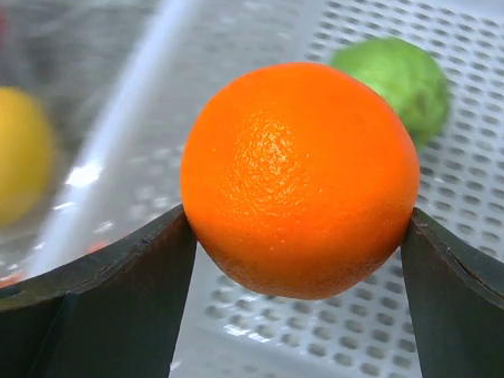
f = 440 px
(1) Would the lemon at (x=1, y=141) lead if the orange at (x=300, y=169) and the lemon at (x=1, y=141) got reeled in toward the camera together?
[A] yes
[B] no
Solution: B
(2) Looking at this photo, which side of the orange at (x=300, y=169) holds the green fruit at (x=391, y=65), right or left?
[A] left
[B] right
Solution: B
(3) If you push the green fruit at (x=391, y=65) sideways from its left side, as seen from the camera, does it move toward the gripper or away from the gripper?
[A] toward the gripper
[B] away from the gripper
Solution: B
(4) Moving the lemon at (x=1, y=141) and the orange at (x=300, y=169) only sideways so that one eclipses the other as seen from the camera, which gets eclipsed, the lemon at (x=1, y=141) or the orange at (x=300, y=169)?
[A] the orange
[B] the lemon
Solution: B
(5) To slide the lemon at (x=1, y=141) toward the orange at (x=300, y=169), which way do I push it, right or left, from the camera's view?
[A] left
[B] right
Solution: B
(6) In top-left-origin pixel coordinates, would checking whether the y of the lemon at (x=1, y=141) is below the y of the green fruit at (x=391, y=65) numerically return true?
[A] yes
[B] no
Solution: B
